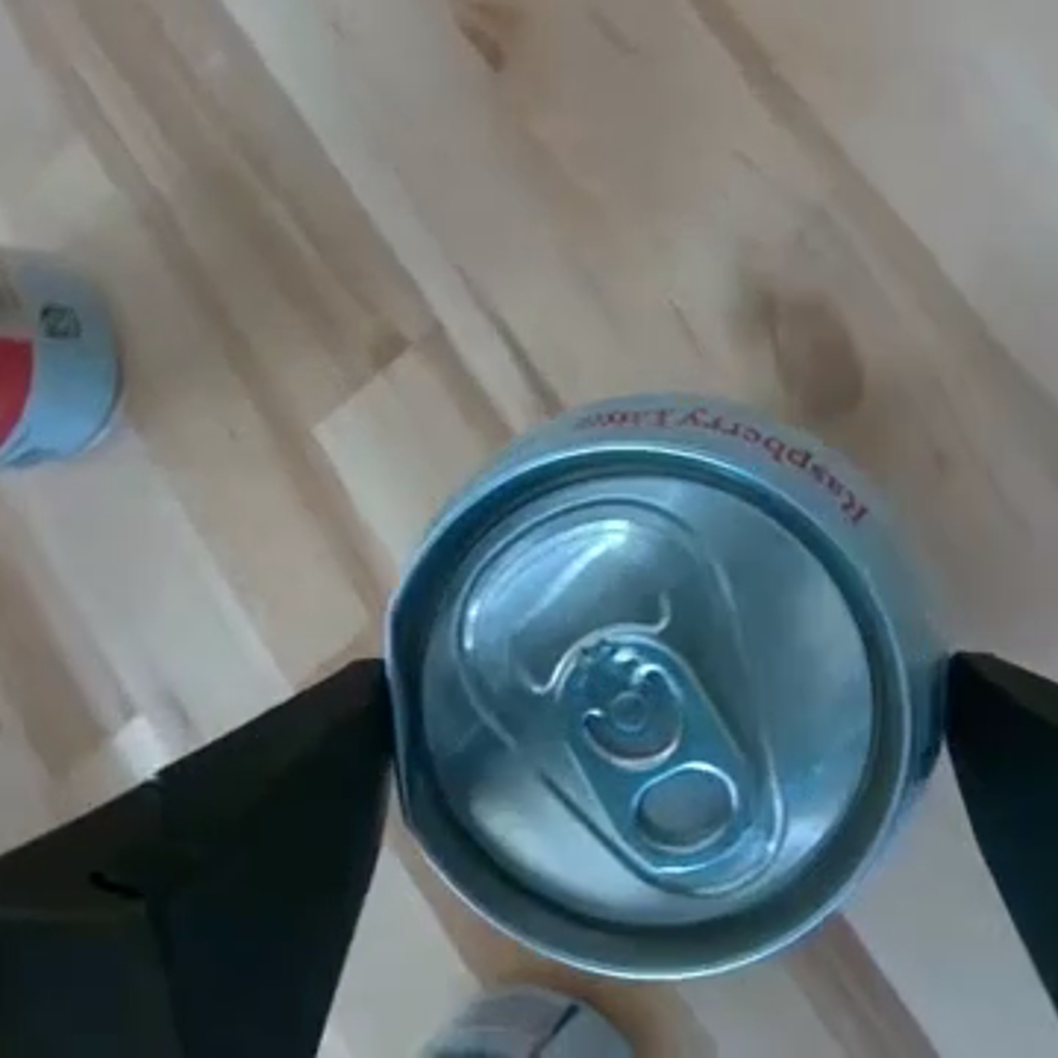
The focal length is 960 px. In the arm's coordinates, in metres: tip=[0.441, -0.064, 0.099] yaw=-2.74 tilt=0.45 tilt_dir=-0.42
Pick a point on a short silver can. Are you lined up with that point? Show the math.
Short silver can: pixel (662, 718)
Where the gripper would land: (682, 703)
Error right in the picture ≈ 0.002 m
Error up in the picture ≈ 0.001 m
Picture right, in the arm's axes = (cos(yaw), sin(yaw)) = (cos(-2.74), sin(-2.74)) = (-0.920, -0.391)
Picture up, in the arm's axes = (-sin(yaw), cos(yaw)) = (0.391, -0.920)
Move = error right * picture right + error up * picture up = 0.002 * (-0.920, -0.391) + 0.001 * (0.391, -0.920) = (-0.001, -0.002) m
New position = tip + move = (0.441, -0.064) + (-0.001, -0.002) = (0.440, -0.066) m
Length of the move = sqrt((-0.001)^2 + (-0.002)^2) = 0.002 m
Lined up (within 0.02 m)? 0.002 < 0.02, so yes
